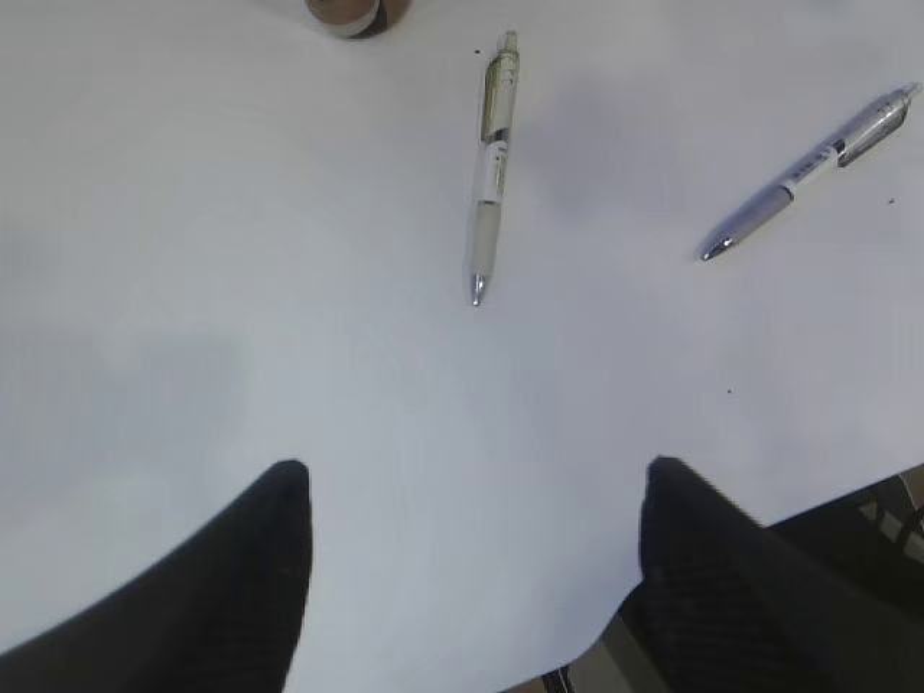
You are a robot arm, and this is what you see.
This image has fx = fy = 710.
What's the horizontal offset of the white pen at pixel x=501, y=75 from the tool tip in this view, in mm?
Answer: right: 16 mm
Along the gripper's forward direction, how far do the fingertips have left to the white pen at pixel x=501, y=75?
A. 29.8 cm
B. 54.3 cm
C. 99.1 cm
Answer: A
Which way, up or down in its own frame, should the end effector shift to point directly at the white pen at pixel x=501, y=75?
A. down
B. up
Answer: B
